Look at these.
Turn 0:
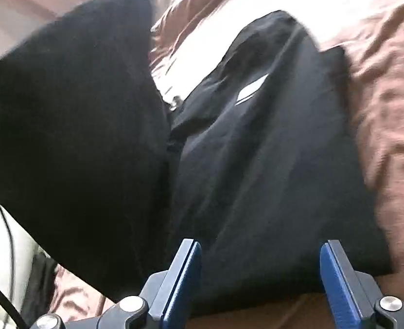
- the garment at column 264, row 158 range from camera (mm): 227
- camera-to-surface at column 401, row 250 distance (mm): 155
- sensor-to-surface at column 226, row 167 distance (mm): 233
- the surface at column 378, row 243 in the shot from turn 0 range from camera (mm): 150
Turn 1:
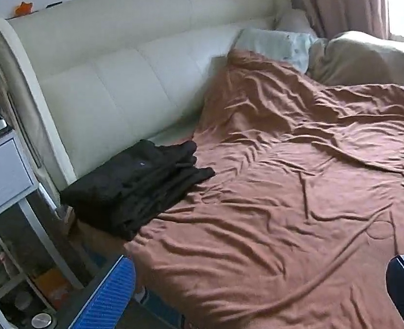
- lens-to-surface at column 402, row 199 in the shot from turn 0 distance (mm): 169
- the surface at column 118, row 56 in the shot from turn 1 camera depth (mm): 1014
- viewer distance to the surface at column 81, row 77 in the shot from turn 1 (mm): 920
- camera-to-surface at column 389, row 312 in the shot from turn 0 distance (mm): 61
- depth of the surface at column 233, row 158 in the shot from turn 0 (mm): 235
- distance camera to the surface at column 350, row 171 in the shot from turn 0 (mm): 182
